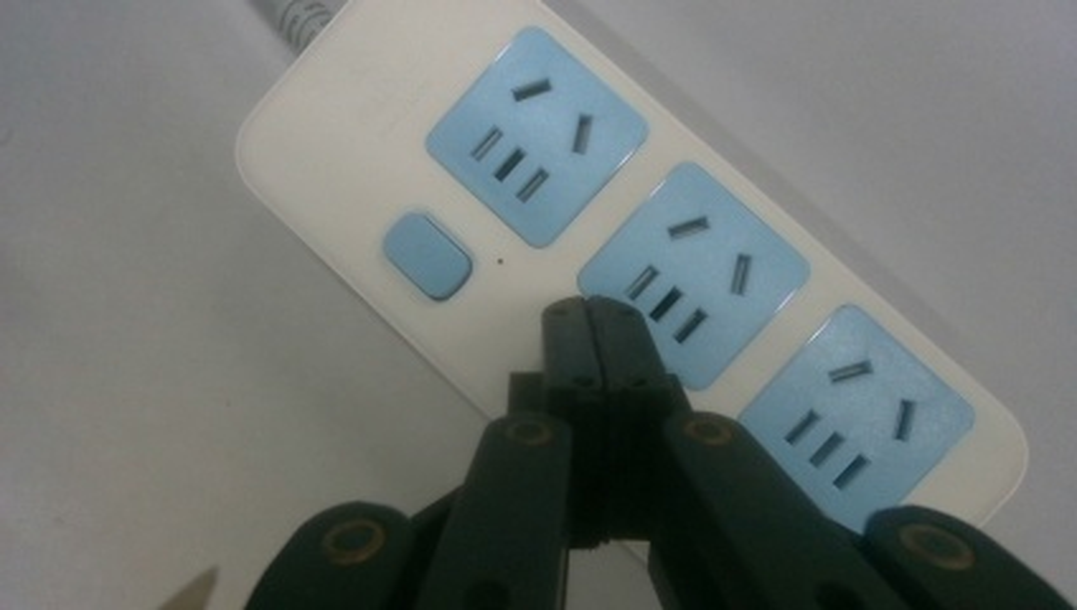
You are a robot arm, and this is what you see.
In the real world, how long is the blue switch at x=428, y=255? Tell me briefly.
Estimated 0.018 m.

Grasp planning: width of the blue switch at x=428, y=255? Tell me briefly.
About 0.013 m across.

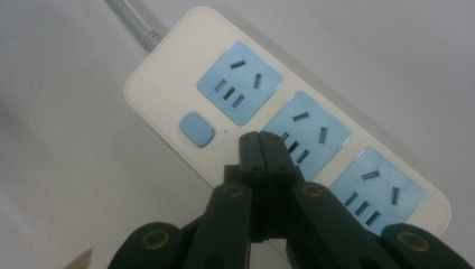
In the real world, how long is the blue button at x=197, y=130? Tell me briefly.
Estimated 0.018 m.

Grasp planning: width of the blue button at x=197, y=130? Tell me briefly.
About 0.012 m across.

